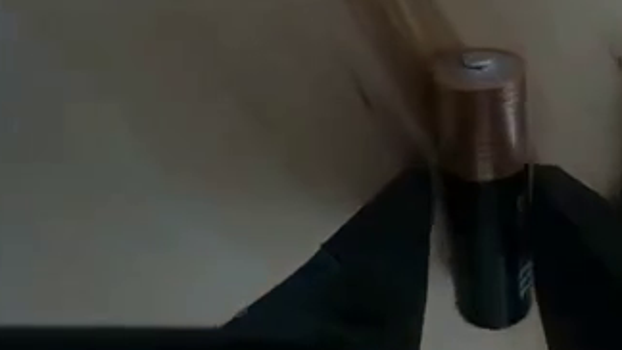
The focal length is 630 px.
What distance is the dark Duracell battery at (x=480, y=75) from the camera at? Give it in cm. Round it. Return JSON.

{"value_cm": 9}

